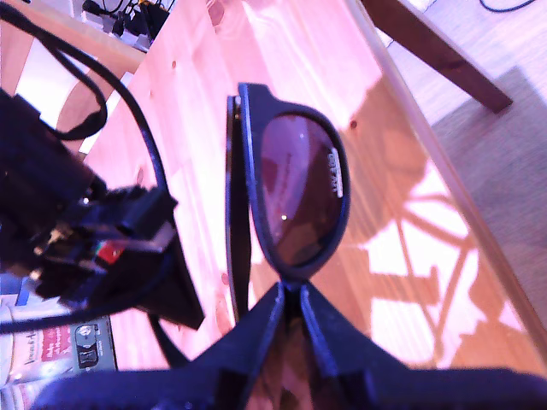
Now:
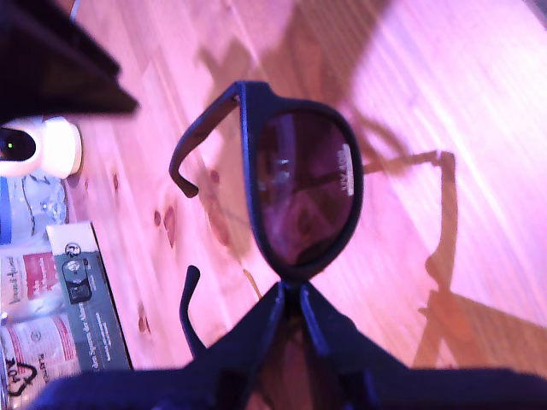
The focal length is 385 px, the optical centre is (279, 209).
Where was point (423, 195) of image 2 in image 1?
[390, 339]
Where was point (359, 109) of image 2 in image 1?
[346, 258]
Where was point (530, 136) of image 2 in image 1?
[465, 315]
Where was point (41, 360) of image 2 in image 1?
out of view
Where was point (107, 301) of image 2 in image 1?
[111, 367]
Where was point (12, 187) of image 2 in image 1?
hidden
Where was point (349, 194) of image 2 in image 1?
moved
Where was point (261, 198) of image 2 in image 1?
moved
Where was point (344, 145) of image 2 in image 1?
moved
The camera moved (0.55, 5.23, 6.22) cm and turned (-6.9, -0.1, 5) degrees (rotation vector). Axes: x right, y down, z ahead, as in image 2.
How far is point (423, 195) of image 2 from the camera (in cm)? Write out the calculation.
Match in image 1: (390, 339)
Lens distortion: small
With the camera's turn undone = (390, 339) rotated by (6.9, 0.1, -5) degrees = (396, 280)
Shift in y = 280 - 195 = 85 px
Pixels from centre = 280 - 209 = 71 px
Depth = (focal length * move down - pixels from centre * move ahead) / shift = (385 * 5.23 - 71 * 6.22) / 85 = (2013.55 - 441.62) / 85 = 1571.93 / 85 = 18.5 cm
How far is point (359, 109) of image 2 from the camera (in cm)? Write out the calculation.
Match in image 1: (346, 258)
Lens distortion: small
With the camera's turn undone = (346, 258) rotated by (6.9, 0.1, -5) degrees = (348, 205)
Shift in y = 205 - 109 = 96 px
Pixels from centre = 205 - 209 = -4 px
Depth = (focal length * move down - pixels from centre * move ahead) / shift = (385 * 5.23 - (-4) * 6.22) / 96 = (2013.55 - (-24.88)) / 96 = 2038.43 / 96 = 21.2 cm
